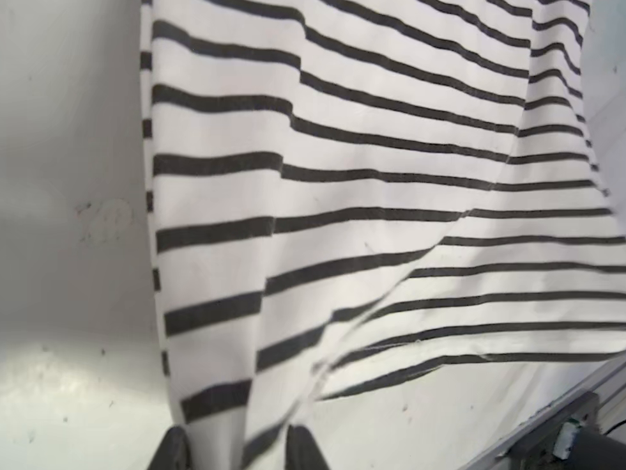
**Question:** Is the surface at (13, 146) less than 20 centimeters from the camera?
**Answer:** yes

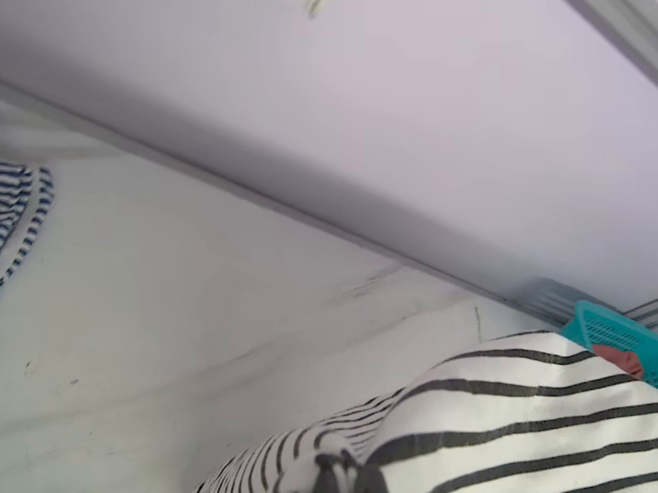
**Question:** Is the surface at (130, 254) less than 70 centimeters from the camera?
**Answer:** yes

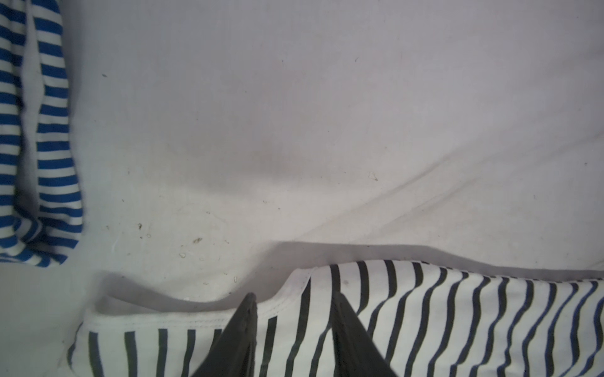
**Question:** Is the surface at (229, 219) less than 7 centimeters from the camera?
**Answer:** no

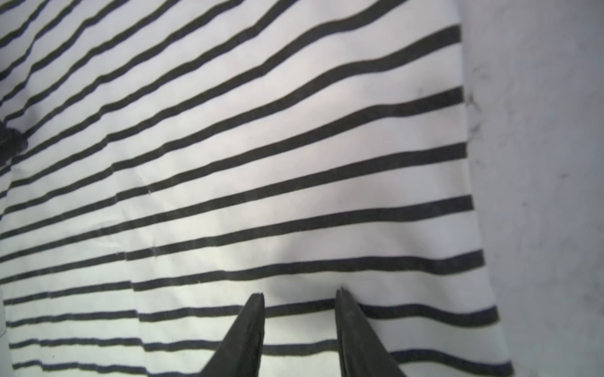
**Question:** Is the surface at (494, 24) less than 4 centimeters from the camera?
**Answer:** no

